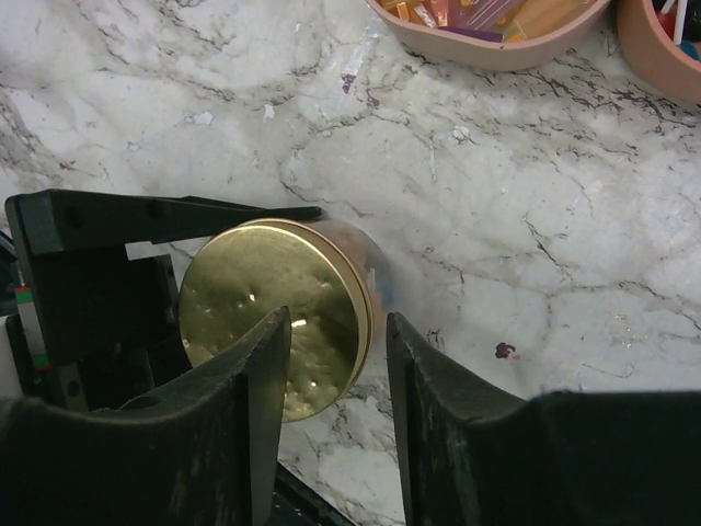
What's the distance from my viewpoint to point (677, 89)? approx. 155 millimeters
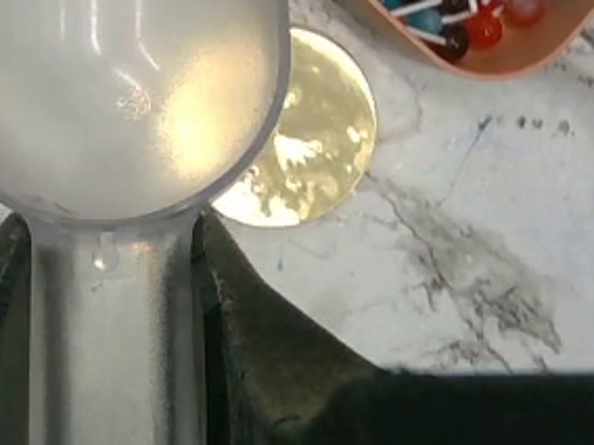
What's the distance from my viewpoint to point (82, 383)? approx. 125 millimeters
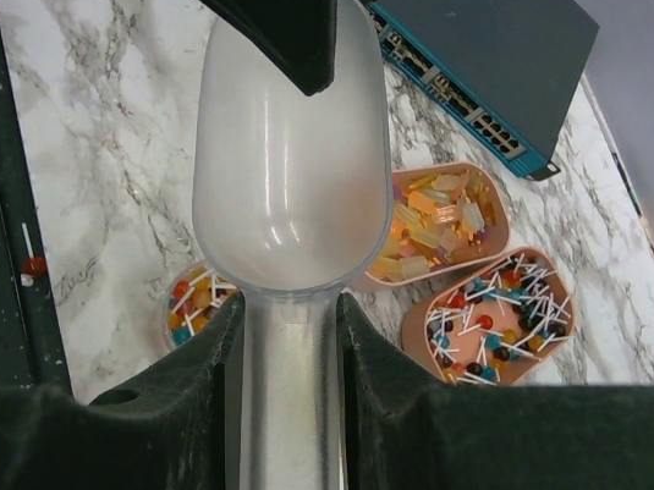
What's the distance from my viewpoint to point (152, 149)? approx. 389 millimeters
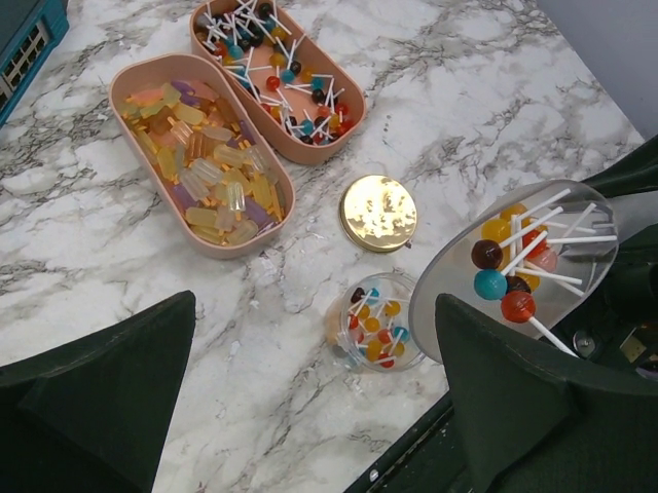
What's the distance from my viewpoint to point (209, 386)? approx. 332 millimeters
